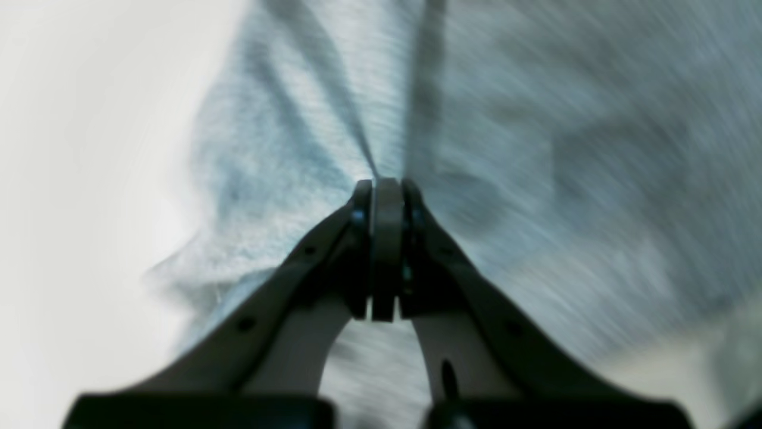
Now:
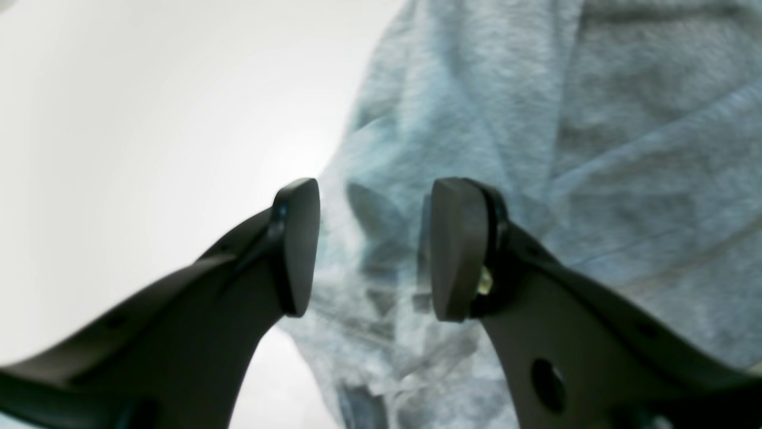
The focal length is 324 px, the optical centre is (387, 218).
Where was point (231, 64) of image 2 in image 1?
[104, 82]
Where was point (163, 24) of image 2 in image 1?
[18, 49]
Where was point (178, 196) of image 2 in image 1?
[88, 241]
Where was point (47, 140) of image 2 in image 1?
out of view
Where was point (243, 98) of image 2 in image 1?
[127, 120]
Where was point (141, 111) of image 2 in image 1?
[21, 154]
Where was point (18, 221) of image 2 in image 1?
out of view
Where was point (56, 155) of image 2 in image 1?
out of view
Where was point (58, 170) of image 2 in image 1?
out of view
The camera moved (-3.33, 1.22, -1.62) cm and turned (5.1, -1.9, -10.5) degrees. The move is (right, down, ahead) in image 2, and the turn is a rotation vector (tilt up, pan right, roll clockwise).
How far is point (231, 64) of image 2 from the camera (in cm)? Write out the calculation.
Same point in image 1: (104, 82)
Lens distortion: small
Without the rotation = (104, 82) rotated by (-5.1, 1.9, 10.5) degrees = (157, 73)
Disparity in x = 157 − 231 = -74 px
Pixels from centre = 157 − 387 = -230 px
Depth = (focal length × move right − pixels from centre × move ahead) ÷ disparity = (324 × (-3.33) − (-230) × (-1.62)) ÷ (-74) = (-1078.92 − 372.6) ÷ (-74) = -1451.52 ÷ (-74) = 19.6 cm
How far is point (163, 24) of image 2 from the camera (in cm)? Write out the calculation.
Same point in image 1: (18, 49)
Lens distortion: too large to triangulate
Depth by eye ≈ 19.6 cm
